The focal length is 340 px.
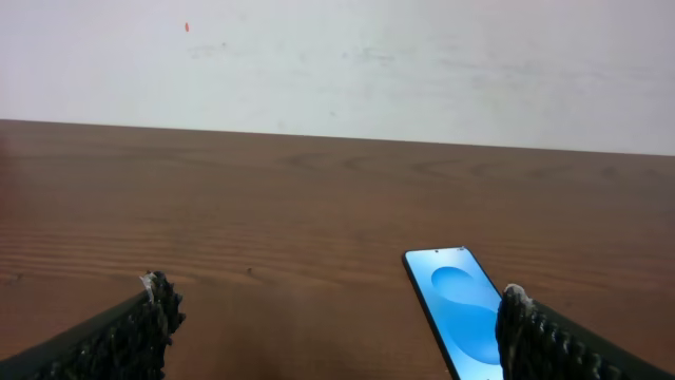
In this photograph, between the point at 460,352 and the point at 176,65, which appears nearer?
the point at 460,352

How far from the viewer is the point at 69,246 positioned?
336 mm

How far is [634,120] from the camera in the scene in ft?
2.076

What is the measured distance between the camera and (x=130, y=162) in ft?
1.600

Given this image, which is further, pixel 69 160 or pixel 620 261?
pixel 69 160

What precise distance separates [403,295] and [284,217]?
16.4 cm

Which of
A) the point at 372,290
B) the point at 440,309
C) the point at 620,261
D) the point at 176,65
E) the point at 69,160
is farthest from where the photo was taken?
the point at 176,65

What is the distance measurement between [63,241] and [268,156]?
27.3 cm

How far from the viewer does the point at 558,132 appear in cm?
63.5

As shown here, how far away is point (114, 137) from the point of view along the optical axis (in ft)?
1.806

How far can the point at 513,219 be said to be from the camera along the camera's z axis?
43.6cm

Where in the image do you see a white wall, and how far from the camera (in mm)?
[338,63], 552 mm

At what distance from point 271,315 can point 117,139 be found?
43.6cm

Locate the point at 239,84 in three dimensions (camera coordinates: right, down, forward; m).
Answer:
(-0.165, -0.173, 0.562)

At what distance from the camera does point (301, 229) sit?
385 mm

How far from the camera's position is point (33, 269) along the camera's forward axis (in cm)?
30.9

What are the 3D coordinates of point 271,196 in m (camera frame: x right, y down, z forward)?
(-0.088, 0.008, 0.437)

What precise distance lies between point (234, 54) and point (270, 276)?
0.378 m
